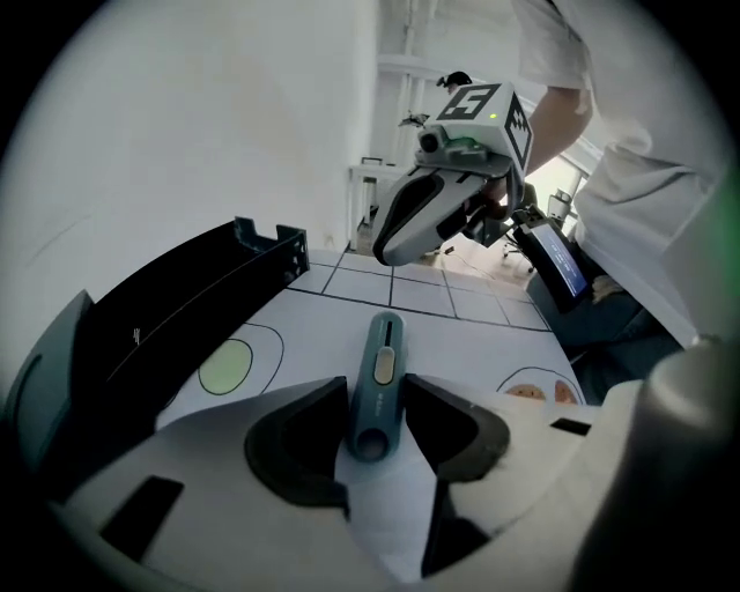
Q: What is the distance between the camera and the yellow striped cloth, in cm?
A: not visible
